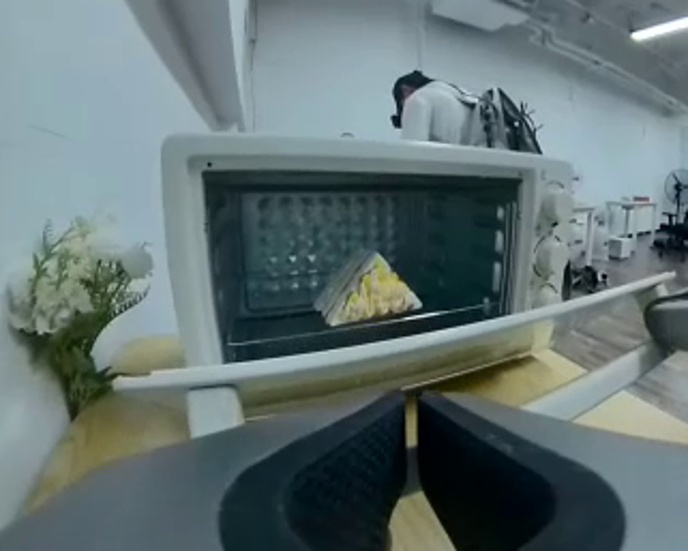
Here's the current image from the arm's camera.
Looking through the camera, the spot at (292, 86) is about 268 centimeters away.
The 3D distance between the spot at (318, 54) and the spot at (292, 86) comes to 41 centimeters.
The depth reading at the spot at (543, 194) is 31 centimeters.
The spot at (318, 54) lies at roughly 265 centimeters from the camera.
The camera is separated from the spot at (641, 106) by 368 centimeters.
